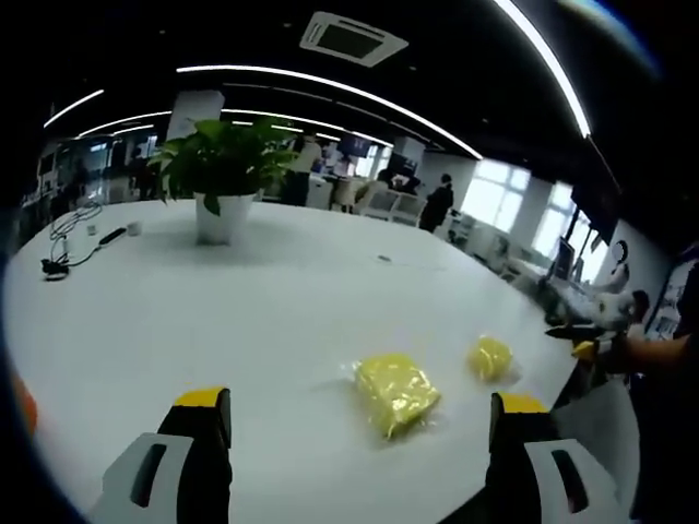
Prompt: the depth at the potted green plant located at x=221, y=175?
Response: 38.2 centimetres

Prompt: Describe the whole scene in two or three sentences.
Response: A large white table fills the foreground, holding a leafy plant in a white pot, some dark cables and two yellow items in shiny wrapping. Behind it is an open office with people, desks and bright windows. The ceiling is dark, with long strip lights and a square vent.

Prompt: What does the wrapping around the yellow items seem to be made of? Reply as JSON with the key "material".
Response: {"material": "clear plastic"}

Prompt: The squarish block located at x=393, y=390 is how far from the camera?
Response: 22.6 centimetres

Prompt: Please tell me the depth of the round block located at x=490, y=357 as seen from the camera.
Response: 33.0 centimetres

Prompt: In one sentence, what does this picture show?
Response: A gripper's two jaws reach over a white tabletop in an office, with two yellow wrapped items and a potted plant on it.

